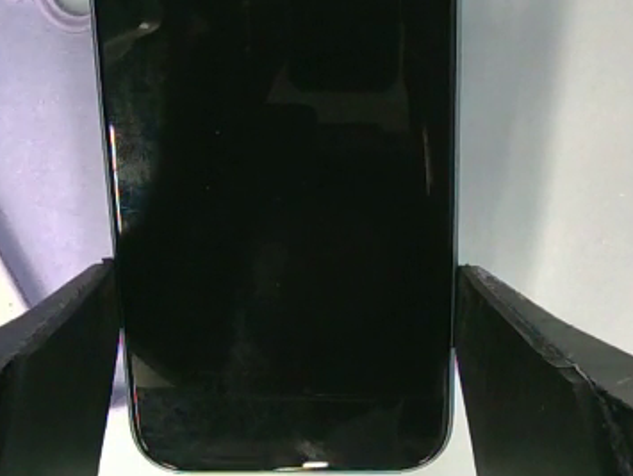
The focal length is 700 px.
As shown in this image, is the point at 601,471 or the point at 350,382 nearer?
the point at 601,471

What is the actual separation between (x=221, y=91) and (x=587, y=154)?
0.091 meters

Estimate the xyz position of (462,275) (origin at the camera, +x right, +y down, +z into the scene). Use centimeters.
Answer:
(2.9, 0.7, 14.1)

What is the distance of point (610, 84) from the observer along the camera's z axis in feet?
0.532

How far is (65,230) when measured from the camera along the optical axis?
20.9 centimetres

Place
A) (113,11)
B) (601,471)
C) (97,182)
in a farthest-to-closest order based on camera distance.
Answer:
(97,182) > (113,11) > (601,471)

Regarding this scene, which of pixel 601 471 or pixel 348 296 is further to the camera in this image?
pixel 348 296

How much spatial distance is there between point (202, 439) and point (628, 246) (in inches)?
4.43

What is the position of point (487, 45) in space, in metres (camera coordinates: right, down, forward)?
(0.041, -0.046, 0.165)

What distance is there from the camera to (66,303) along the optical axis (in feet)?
0.384

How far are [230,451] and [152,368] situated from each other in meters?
0.026

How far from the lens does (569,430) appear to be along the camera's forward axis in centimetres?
8.8

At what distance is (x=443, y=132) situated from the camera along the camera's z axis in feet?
0.448

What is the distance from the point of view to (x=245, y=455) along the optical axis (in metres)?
0.157

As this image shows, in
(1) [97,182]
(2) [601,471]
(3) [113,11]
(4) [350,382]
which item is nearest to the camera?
(2) [601,471]

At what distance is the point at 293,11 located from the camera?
129 mm

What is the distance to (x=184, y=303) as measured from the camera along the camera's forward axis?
0.480 feet

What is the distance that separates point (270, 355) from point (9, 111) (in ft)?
0.369

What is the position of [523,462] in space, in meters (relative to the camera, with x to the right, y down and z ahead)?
(0.031, 0.033, 0.106)

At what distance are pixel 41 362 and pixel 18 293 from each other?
13.3cm

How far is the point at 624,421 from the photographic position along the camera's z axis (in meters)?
0.074

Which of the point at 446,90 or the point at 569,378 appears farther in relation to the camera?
the point at 446,90

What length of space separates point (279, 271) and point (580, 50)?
87mm
